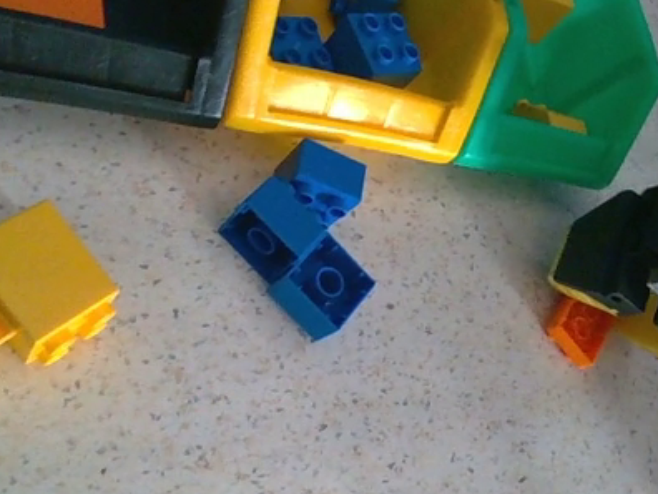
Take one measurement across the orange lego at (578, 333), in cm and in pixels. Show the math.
True span: about 3.8 cm
Edge pixels: (546, 319), (604, 345)
Span in the image = sqrt((604 - 546)^2 + (345 - 319)^2) = 64 px
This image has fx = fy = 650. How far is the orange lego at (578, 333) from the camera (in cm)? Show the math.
Distance from the camera = focal length * true span / span in the image = 650 * 3.8 / 64 = 38.6 cm
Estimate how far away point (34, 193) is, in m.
0.240
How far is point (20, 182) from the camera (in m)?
0.239
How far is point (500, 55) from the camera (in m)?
0.295
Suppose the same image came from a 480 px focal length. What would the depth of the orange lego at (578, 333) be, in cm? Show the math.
Distance from the camera = focal length * true span / span in the image = 480 * 3.8 / 64 = 28.5 cm
